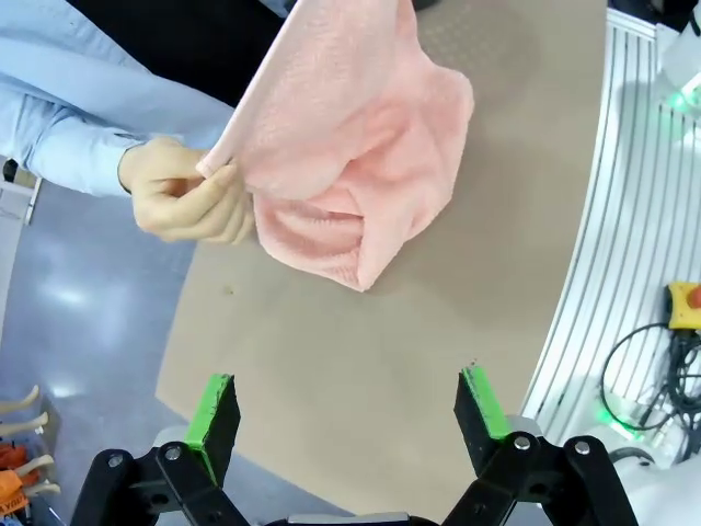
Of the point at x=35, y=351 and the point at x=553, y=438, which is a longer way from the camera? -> I'd go with the point at x=35, y=351.
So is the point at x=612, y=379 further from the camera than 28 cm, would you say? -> Yes.
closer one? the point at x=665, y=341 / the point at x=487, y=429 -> The point at x=487, y=429.
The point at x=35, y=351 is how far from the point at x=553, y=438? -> That's roughly 297.8 cm.
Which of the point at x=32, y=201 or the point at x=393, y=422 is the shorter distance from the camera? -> The point at x=393, y=422 is nearer.
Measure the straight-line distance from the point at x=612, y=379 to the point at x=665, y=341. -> Around 12.9 cm.
